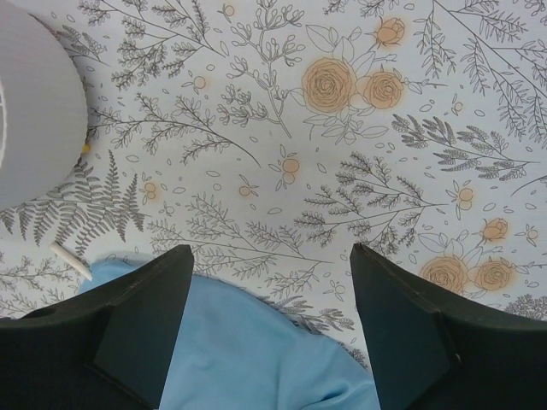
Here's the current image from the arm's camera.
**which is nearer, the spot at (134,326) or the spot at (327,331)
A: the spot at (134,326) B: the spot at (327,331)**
A

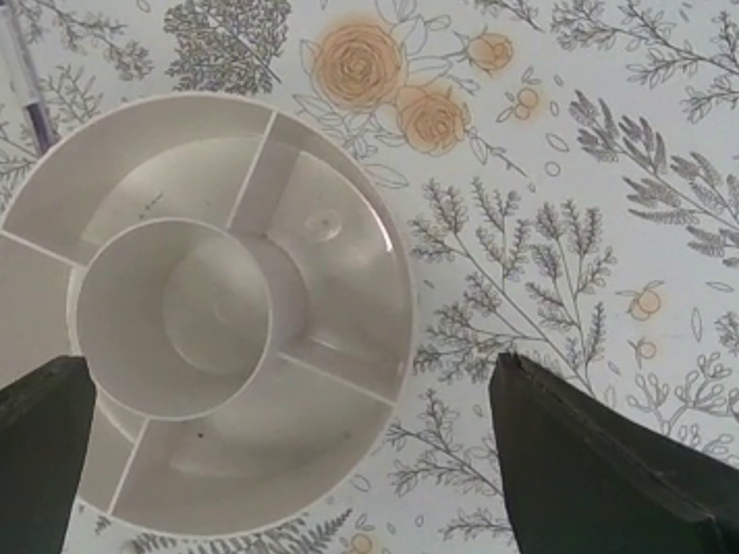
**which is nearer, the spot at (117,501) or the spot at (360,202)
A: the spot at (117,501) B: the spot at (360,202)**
A

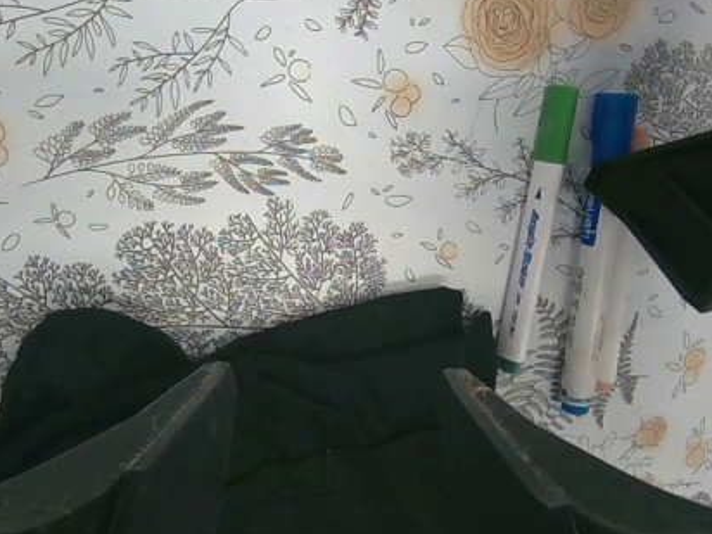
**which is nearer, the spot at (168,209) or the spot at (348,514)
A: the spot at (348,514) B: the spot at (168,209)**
B

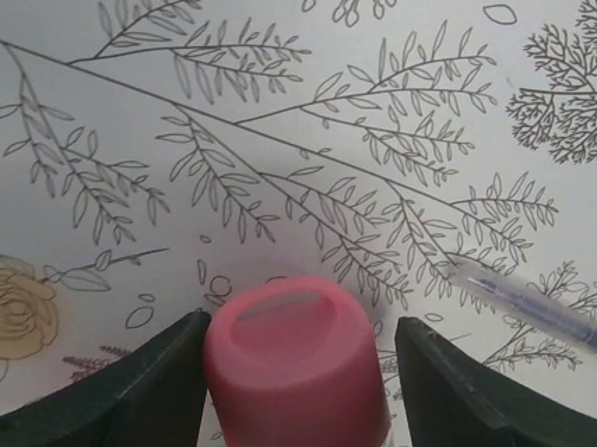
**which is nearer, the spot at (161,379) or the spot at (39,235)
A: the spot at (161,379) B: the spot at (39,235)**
A

